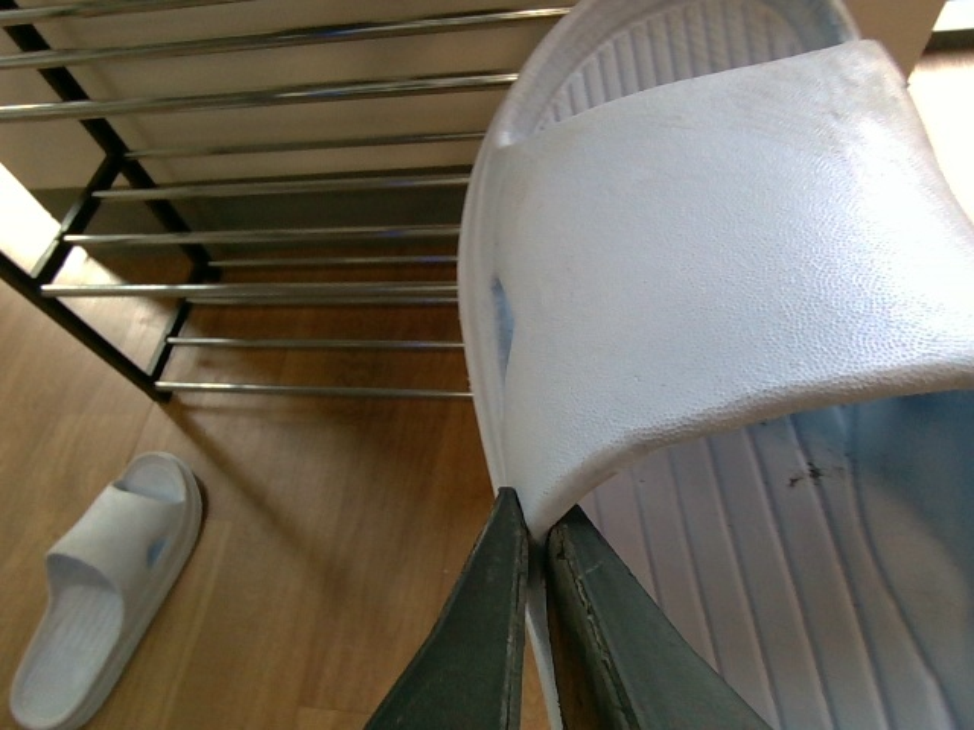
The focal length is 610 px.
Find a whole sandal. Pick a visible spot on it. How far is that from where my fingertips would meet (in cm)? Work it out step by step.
Where the fingertips would meet: at (534, 508), depth: about 10.0 cm
Whole sandal: at (99, 584), depth: about 56.7 cm
Forward = object depth - fingertip depth = 56.7 - 10.0 = 46.7 cm
Right of the fingertips: about -37.4 cm
Down from the fingertips: about 17.9 cm
Distance = sqrt(forward^2 + right^2 + down^2) = sqrt(46.7^2 + (-37.4)^2 + 17.9^2) = 62.5 cm
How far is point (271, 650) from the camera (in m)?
0.536
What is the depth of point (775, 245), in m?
0.081
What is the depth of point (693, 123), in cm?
9.8
